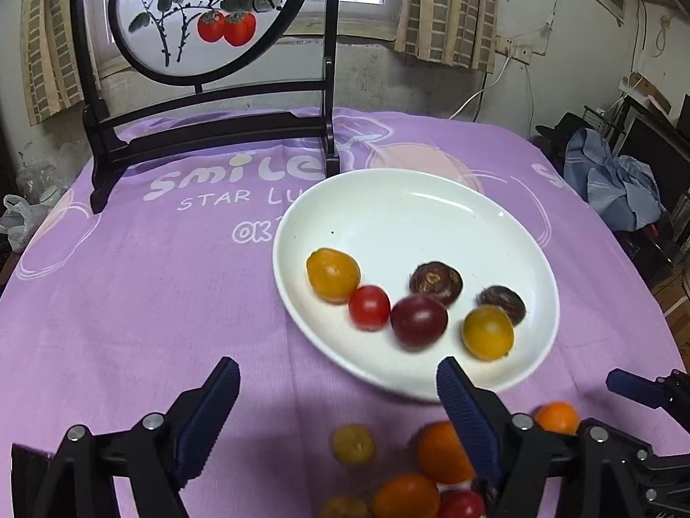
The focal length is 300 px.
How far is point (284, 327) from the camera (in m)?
0.22
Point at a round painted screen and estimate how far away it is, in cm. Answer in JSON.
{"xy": [206, 126], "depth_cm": 34.3}
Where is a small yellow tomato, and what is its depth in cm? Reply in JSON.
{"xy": [354, 443], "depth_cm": 15.2}
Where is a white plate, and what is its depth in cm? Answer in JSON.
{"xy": [414, 198], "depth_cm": 31.4}
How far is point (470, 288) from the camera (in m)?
0.25
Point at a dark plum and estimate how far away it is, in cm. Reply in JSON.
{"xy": [419, 321], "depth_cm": 18.8}
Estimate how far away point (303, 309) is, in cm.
20.2
